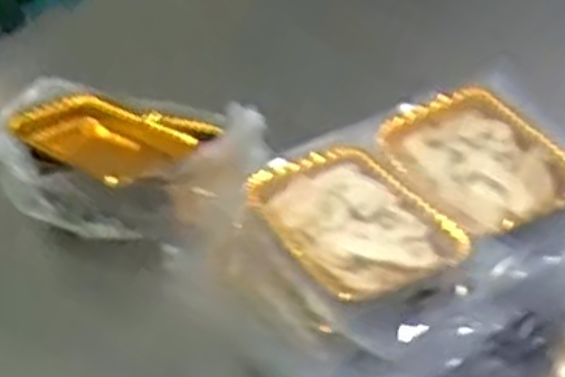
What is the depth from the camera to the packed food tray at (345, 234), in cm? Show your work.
Edges: (273, 159), (423, 282)
True span across the view ≈ 16.0 cm
Span in pixels = √((423 - 273)² + (282 - 159)²) = 194 px
Focal length ≈ 940 px
Distance from the camera = focal length × true span / span in pixels = 940 × 16.0 / 194 = 77.5 cm
